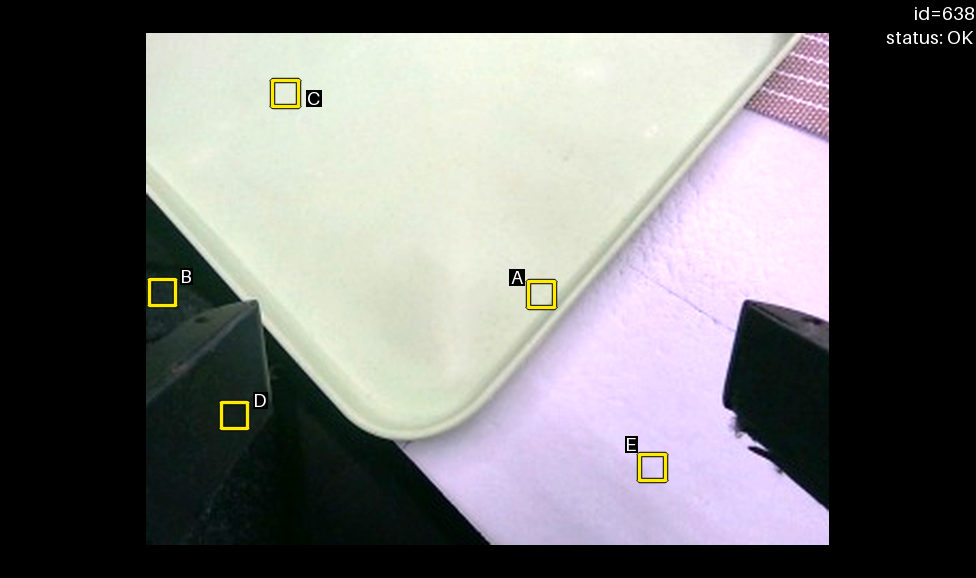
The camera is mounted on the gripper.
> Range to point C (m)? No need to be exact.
0.25
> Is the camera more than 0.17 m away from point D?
nope
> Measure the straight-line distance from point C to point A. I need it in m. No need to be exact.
0.19
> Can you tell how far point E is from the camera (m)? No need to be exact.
0.16
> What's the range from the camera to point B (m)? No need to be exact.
0.25
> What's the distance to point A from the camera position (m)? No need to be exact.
0.18
